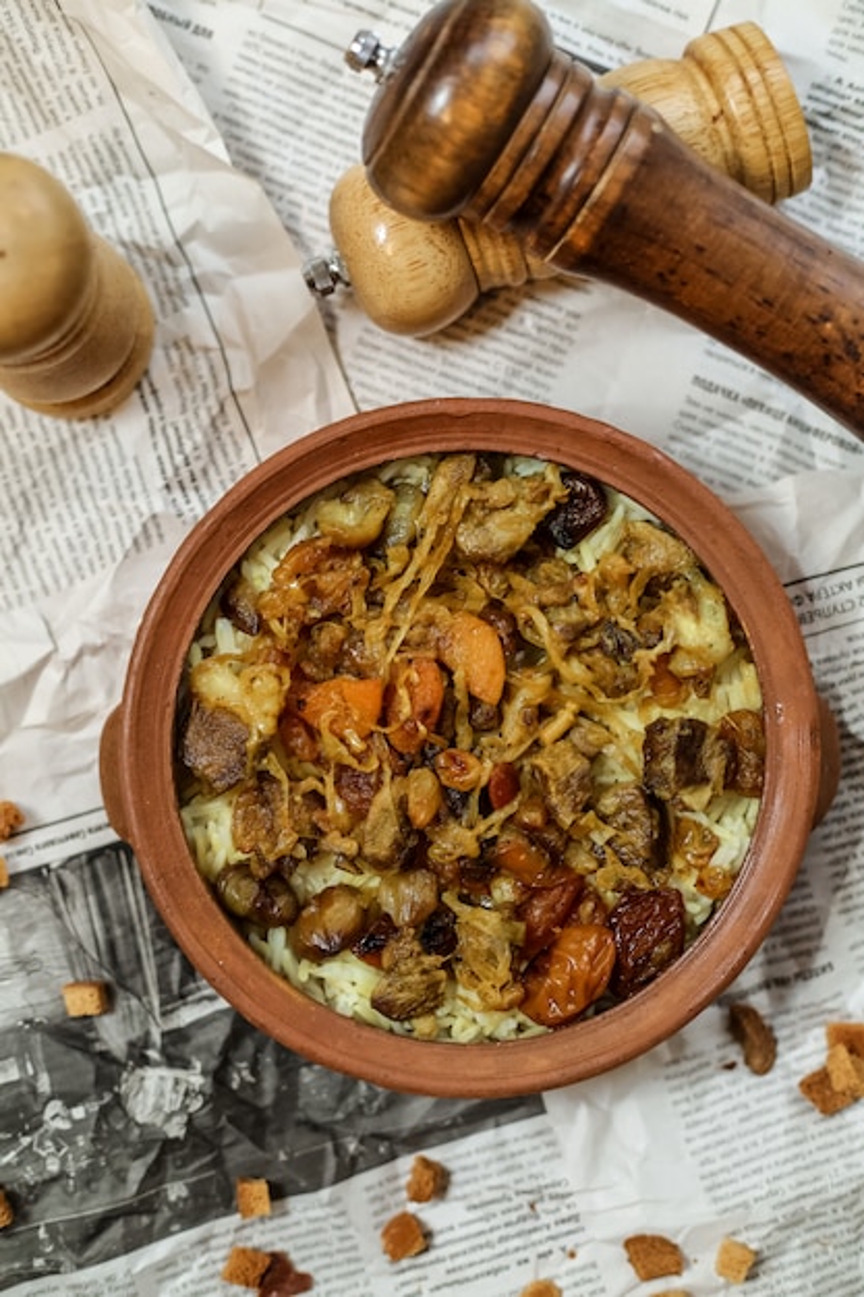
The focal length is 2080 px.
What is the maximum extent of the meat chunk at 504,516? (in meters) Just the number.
0.036

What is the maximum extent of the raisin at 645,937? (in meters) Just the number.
0.035

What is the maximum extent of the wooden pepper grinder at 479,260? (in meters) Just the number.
0.161

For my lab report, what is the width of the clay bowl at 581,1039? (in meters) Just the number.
0.218

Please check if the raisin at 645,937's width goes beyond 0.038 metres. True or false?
False.

